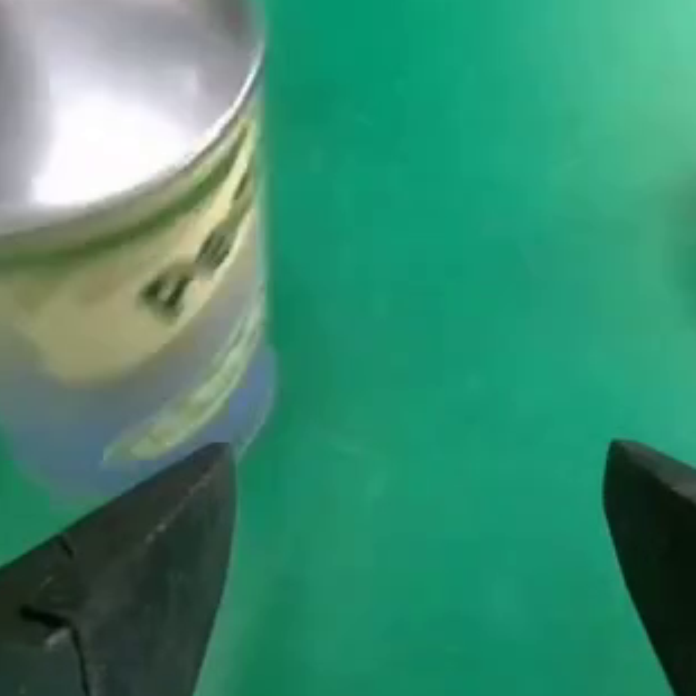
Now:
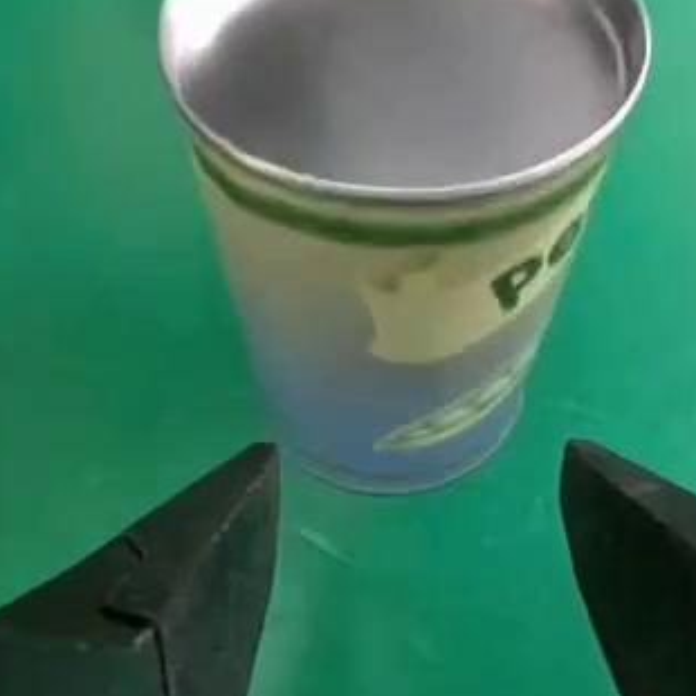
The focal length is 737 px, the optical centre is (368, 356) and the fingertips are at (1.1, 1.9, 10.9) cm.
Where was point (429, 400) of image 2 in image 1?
[136, 411]
